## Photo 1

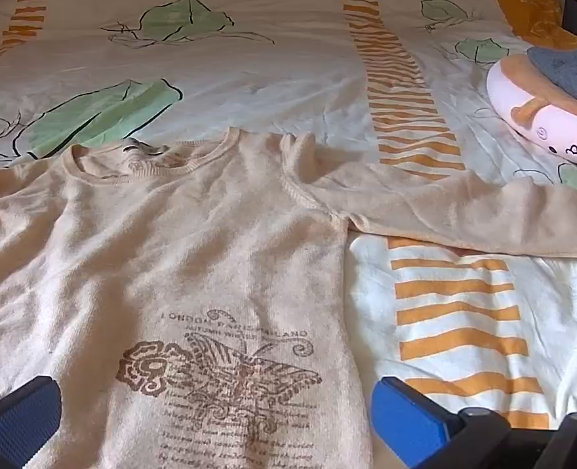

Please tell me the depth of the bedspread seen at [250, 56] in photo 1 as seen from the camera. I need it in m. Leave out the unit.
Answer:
0.810
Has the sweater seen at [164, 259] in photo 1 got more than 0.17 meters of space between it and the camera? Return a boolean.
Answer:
true
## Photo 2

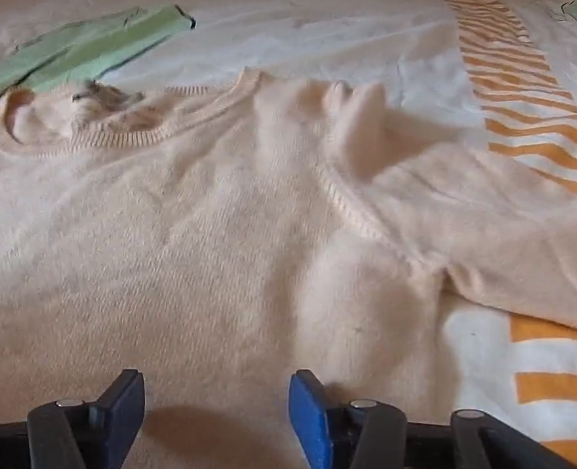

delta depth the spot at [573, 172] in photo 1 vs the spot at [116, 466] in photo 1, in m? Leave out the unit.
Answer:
0.273
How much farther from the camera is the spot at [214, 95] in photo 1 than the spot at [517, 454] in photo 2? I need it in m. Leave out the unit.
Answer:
0.580
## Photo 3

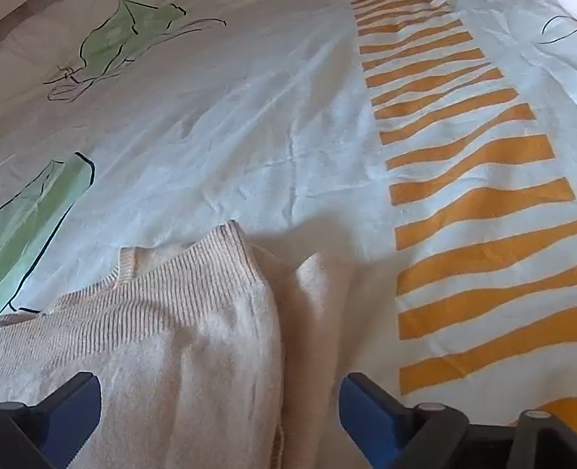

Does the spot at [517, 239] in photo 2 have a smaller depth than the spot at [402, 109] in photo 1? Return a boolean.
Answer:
true
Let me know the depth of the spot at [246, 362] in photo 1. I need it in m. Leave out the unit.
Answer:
0.286
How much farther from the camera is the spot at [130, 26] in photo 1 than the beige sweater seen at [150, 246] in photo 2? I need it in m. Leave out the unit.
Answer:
0.842
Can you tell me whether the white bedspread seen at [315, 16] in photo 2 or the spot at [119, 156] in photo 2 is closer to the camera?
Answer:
spot at [119, 156] in photo 2
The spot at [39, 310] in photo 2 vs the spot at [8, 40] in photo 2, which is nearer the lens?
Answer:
spot at [39, 310] in photo 2
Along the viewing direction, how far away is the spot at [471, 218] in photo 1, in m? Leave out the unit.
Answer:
0.421
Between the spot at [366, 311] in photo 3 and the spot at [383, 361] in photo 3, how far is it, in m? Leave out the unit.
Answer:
0.028
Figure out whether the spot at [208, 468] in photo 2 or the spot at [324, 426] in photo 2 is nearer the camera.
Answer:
spot at [324, 426] in photo 2
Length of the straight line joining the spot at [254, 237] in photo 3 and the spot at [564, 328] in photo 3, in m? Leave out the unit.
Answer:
0.176
